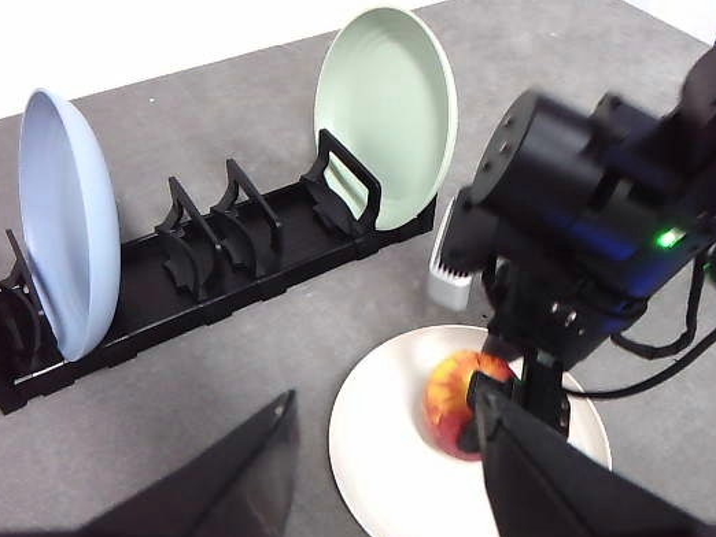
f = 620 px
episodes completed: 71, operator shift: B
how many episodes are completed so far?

71 episodes are completed.

Are the camera and the spot at pixel column 353, row 300 separated by more than 800 mm?

nope

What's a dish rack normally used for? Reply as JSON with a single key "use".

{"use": "holding plates and dishes upright to dry or store"}

Tell me the distance from the viewpoint to the spot at pixel column 324, row 343. (Unit: millimetres) Tell me briefly.

Roughly 534 mm.

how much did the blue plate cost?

I can't tell the blue plate's price from a photo.

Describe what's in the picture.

A black robot gripper is at a red and yellow fruit on a white plate, next to a black rack holding a blue plate and a green plate on a grey surface.

Which is closer: the spot at pixel column 281, row 366, the pale green plate at column 386, row 110? Answer in a sentence.

It looks like the spot at pixel column 281, row 366 is nearer.

